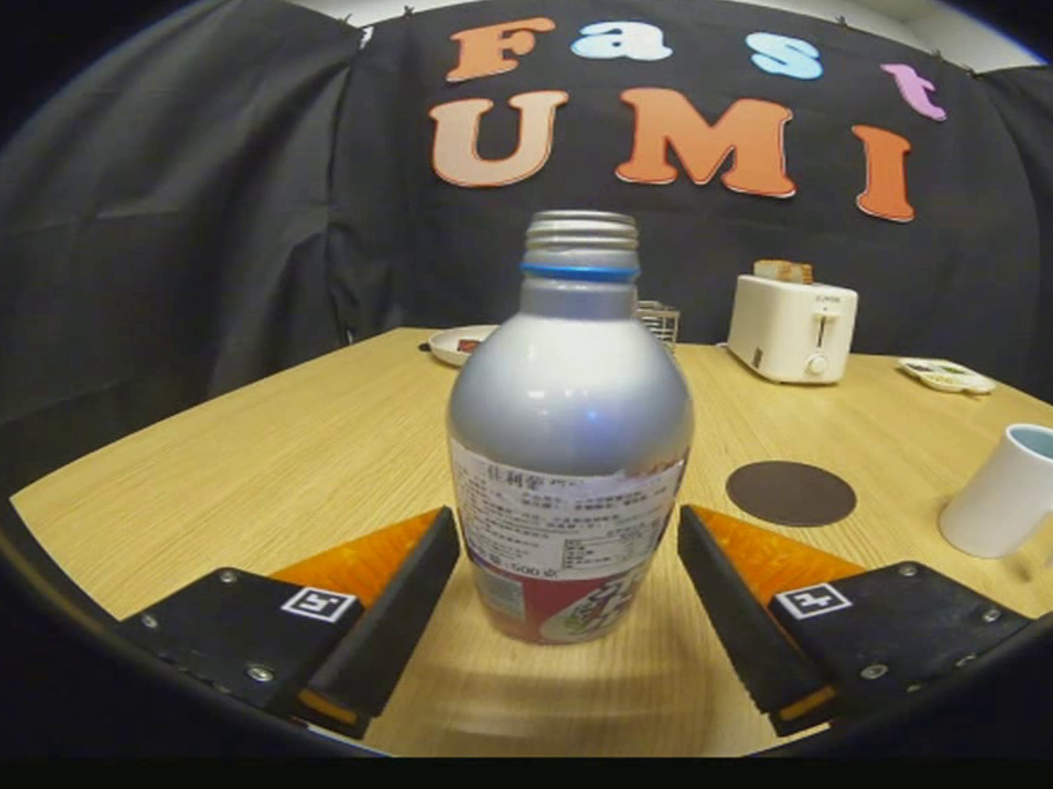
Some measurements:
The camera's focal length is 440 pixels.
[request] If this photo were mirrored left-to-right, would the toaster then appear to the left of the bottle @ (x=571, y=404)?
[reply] Yes.
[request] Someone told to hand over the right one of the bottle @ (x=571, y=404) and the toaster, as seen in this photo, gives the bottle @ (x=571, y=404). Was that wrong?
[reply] Yes.
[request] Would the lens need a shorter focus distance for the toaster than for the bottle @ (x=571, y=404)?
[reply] No.
